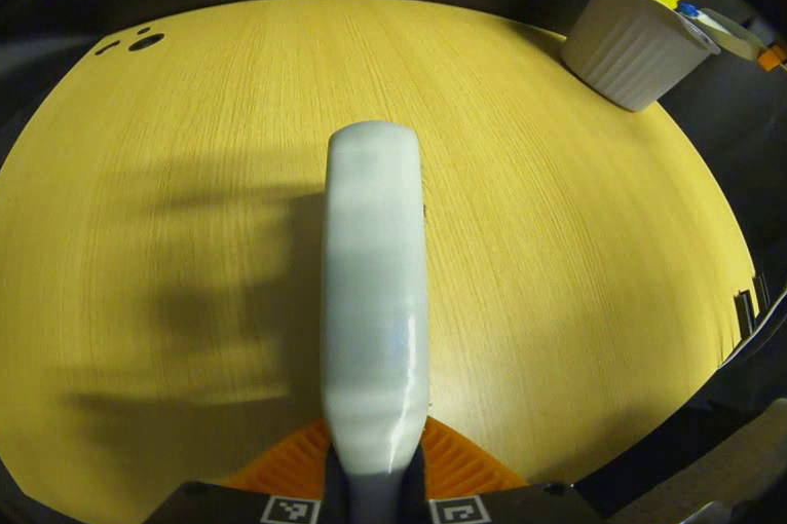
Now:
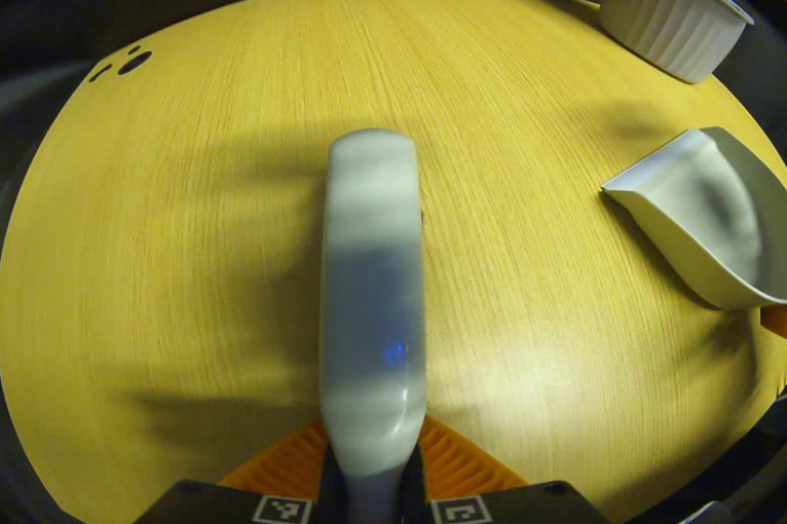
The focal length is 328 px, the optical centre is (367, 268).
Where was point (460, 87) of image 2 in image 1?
[438, 109]
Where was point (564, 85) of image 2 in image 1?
[528, 112]
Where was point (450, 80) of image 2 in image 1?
[429, 101]
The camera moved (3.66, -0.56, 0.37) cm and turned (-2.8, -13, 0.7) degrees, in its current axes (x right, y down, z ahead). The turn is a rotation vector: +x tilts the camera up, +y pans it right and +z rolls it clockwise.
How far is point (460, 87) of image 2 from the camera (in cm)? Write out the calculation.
Same point in image 1: (438, 109)
Lens distortion: too large to triangulate
Estimated depth ~ 20.3 cm
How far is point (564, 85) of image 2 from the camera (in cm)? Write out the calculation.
Same point in image 1: (528, 112)
Lens distortion: too large to triangulate
Estimated depth ~ 20.7 cm
